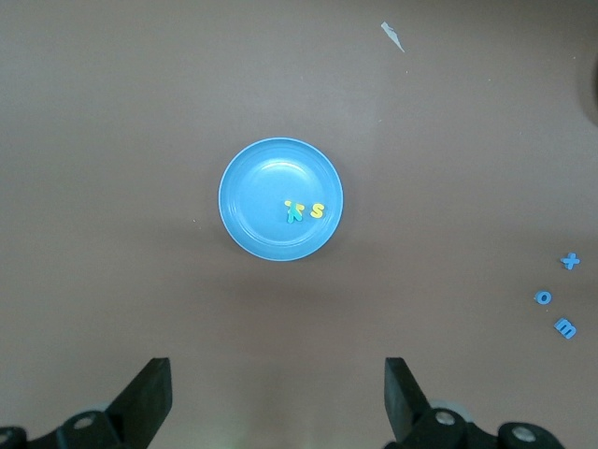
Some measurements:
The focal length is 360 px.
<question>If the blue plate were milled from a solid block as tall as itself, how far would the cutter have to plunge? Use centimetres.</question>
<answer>2.0</answer>
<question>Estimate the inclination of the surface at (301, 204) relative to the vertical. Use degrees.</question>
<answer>82</answer>
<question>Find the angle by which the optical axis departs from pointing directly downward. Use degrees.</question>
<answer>10</answer>
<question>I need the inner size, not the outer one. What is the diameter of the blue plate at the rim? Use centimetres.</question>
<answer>18.5</answer>
